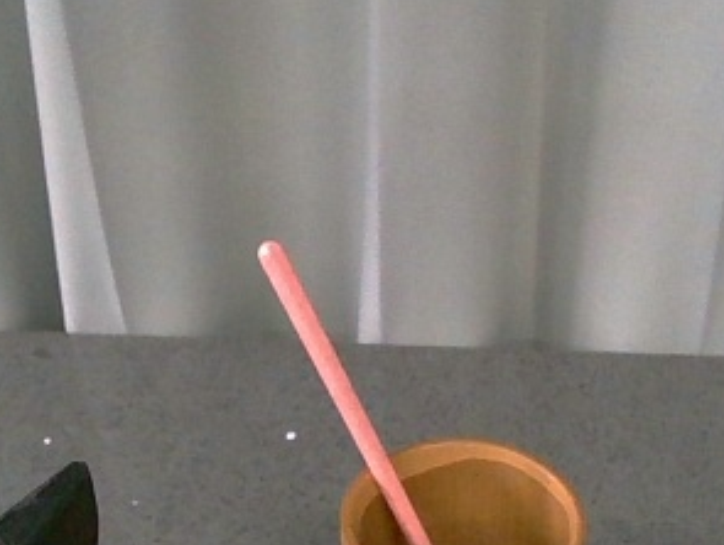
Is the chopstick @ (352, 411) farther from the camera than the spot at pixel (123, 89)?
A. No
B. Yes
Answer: A
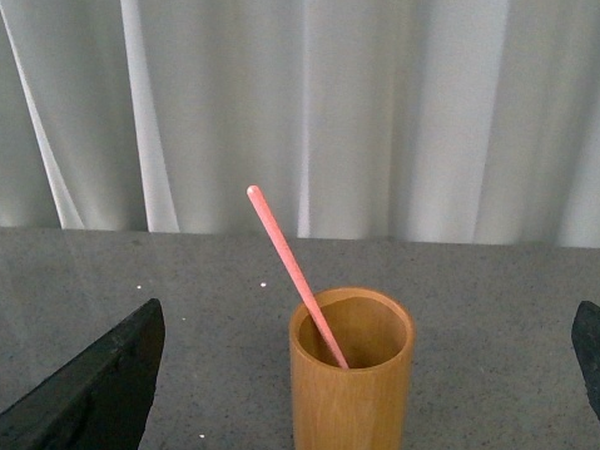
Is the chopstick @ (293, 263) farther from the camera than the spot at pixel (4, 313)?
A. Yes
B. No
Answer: B
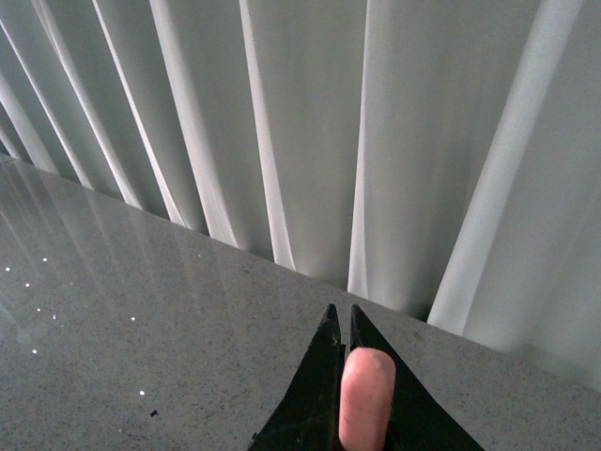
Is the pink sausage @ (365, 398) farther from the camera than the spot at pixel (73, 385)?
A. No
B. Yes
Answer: A
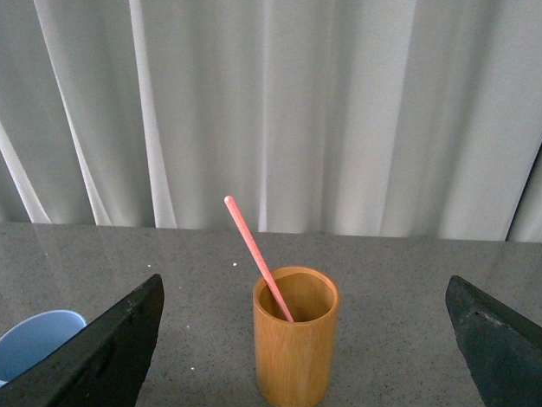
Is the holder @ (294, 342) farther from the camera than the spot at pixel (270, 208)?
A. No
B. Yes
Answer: A
